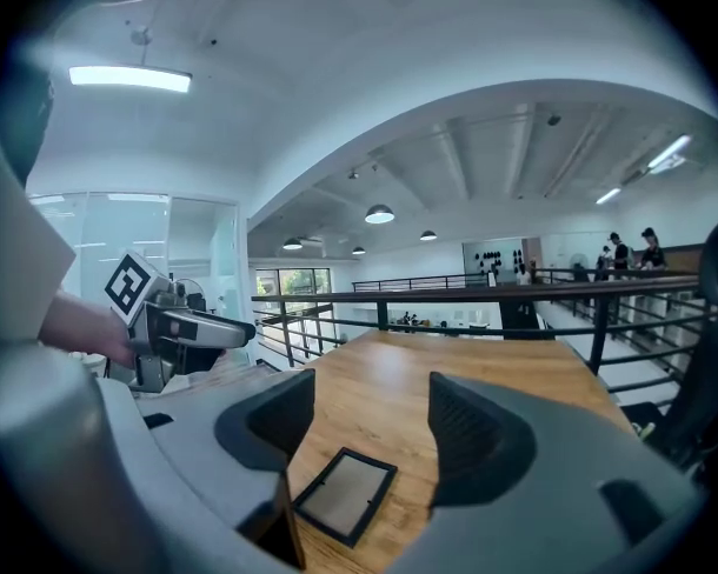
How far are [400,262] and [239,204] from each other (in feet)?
17.81

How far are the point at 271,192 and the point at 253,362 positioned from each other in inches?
91.66

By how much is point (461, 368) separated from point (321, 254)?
5869 millimetres

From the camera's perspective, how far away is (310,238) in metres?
5.46

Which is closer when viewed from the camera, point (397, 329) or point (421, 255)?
point (397, 329)

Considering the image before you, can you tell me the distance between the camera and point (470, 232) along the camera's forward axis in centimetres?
498.0

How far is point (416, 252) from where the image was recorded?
6.16 m

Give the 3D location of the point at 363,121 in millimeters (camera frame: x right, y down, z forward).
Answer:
(16, -1276, 1073)

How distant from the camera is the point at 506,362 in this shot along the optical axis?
469 mm

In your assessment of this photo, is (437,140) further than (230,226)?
Yes

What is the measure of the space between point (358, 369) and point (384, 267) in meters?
6.36

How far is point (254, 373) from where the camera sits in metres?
2.09

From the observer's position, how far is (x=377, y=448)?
27.3cm

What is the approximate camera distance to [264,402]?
5.7 cm

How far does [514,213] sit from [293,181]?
237.13 inches

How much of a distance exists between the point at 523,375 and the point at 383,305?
34.41 inches

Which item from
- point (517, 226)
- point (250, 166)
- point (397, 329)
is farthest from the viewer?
point (517, 226)

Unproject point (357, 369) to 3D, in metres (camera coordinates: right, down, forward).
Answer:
(-0.008, 0.300, 0.606)

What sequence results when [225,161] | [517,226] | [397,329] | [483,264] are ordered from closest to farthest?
[397,329] < [225,161] < [517,226] < [483,264]

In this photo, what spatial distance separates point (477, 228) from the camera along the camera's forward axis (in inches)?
192.24

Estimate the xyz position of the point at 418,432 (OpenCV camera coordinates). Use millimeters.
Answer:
(121, 307, 299)

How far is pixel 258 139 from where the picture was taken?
2129 millimetres

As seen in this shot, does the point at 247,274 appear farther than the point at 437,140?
No
